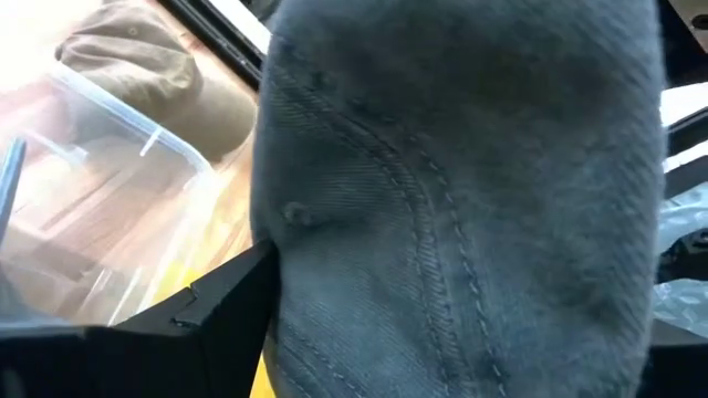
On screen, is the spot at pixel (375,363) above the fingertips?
no
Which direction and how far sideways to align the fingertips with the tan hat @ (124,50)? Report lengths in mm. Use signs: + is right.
-256
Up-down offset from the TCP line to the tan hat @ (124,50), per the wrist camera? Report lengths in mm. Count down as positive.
-79
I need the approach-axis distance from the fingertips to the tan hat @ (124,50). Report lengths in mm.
308
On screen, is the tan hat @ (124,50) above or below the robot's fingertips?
above
